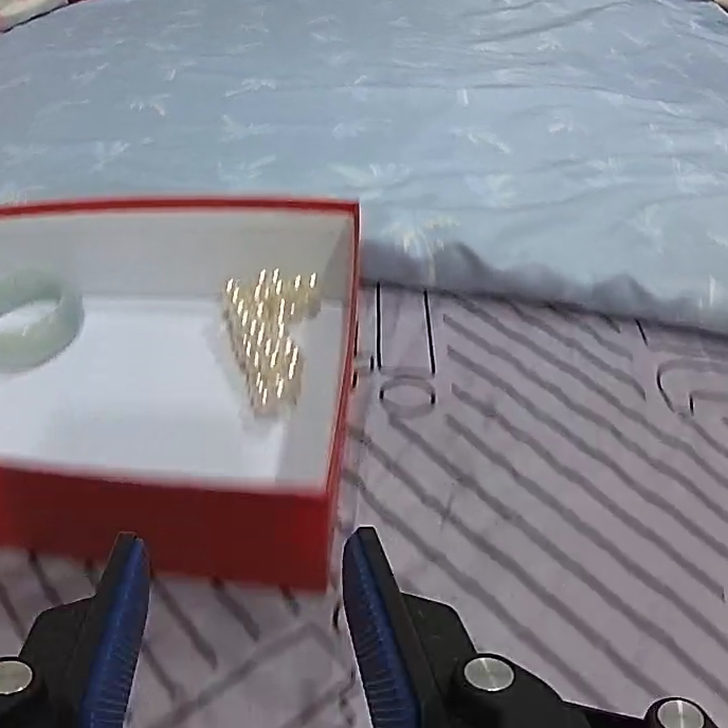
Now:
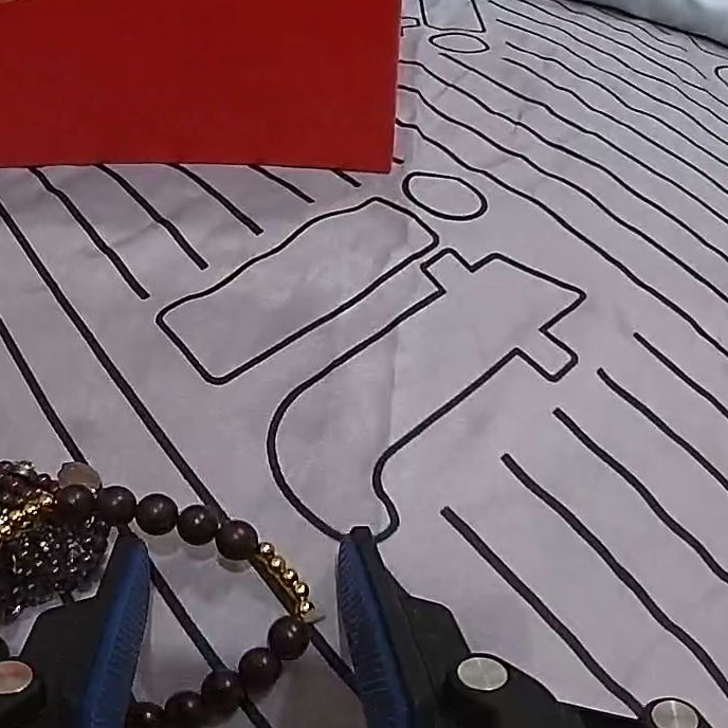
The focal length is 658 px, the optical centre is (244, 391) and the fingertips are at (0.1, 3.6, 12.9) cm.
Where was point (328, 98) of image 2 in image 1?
[276, 522]
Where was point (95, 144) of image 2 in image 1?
[83, 547]
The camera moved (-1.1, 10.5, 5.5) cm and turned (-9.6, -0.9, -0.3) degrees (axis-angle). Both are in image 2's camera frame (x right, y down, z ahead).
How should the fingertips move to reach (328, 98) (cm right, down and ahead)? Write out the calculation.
In image 1: (276, 522)
Lens distortion: too large to triangulate
Depth ≈ 17.5 cm
Right of the camera ≈ 2.4 cm
Down from the camera ≈ -8.4 cm
From the fingertips = (right, down, depth) - fingertips = (2.4, -8.4, 17.5) - (0.1, 3.6, 12.9) = (2.3, -12.0, 4.6) cm
Between the fingers? no
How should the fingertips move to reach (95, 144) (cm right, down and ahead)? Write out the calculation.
In image 1: (83, 547)
Lens distortion: too large to triangulate
Depth ≈ 20.4 cm
Right of the camera ≈ -5.0 cm
Down from the camera ≈ -8.2 cm
From the fingertips = (right, down, depth) - fingertips = (-5.0, -8.2, 20.4) - (0.1, 3.6, 12.9) = (-5.1, -11.8, 7.5) cm
Between the fingers? no
